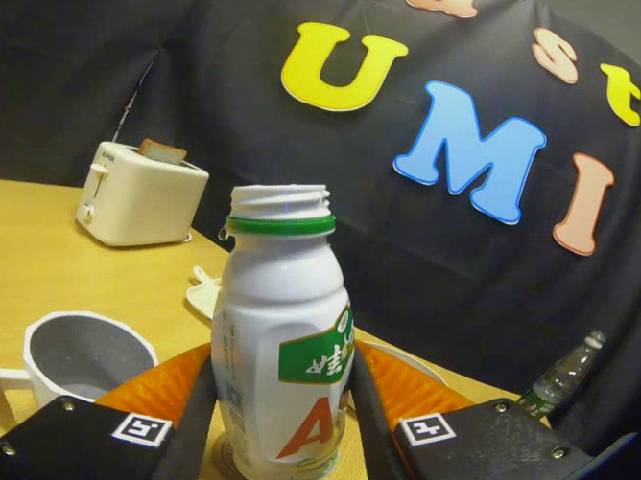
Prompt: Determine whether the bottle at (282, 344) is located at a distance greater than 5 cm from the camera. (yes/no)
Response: yes

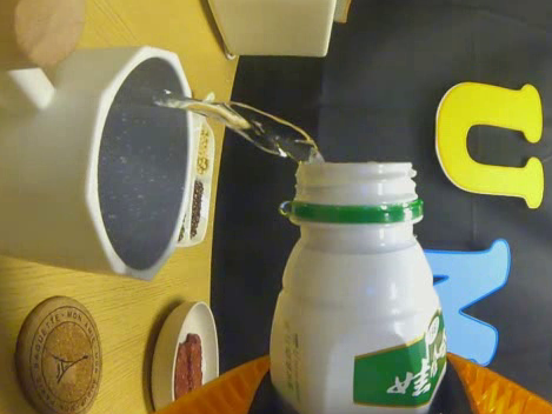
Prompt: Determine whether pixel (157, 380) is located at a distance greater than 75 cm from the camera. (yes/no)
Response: no

